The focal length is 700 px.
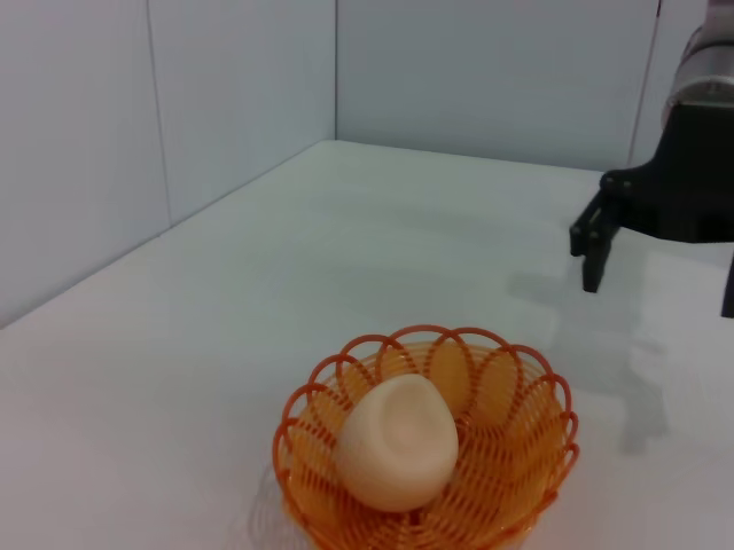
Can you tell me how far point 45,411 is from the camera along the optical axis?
1.322ft

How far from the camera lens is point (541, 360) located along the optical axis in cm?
39.6

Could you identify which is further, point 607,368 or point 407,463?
point 607,368

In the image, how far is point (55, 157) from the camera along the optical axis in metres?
0.489

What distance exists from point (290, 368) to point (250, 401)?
0.138 feet

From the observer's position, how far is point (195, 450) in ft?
1.243

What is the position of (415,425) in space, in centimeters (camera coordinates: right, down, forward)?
(2.7, 7.1, 33.4)

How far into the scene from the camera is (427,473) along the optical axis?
12.53 inches

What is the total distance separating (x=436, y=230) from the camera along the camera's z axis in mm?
673

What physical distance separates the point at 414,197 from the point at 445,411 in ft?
1.447

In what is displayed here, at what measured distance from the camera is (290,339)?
485 mm

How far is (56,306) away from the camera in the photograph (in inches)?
20.06

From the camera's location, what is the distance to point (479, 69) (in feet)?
2.813

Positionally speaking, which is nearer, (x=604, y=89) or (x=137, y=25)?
(x=137, y=25)

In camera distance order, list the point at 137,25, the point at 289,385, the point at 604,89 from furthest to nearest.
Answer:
1. the point at 604,89
2. the point at 137,25
3. the point at 289,385

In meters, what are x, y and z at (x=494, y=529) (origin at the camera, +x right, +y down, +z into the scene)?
(0.060, 0.112, 0.312)

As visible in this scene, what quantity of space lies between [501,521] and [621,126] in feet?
2.083

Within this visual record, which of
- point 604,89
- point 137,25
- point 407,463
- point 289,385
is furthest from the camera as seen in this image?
point 604,89

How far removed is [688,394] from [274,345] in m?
0.270

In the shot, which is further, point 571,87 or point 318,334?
point 571,87

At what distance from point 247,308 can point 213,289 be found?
0.042 metres

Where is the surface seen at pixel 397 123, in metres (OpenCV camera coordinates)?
(0.050, -0.205, 0.922)

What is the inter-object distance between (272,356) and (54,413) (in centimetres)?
13.4
